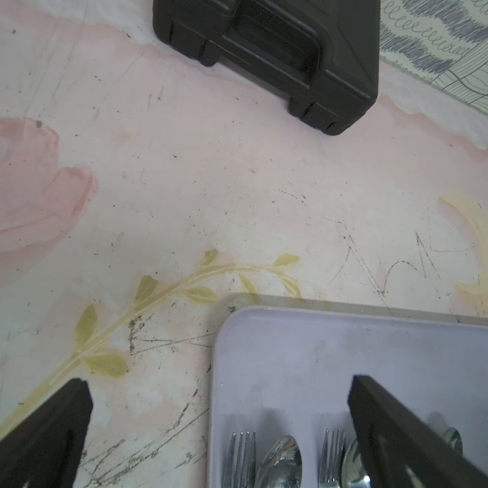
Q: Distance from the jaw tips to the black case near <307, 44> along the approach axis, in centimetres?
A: It's 26.6 centimetres.
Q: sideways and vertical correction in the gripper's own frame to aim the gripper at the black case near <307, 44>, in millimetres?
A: You'd move 88 millimetres to the right and 127 millimetres up.
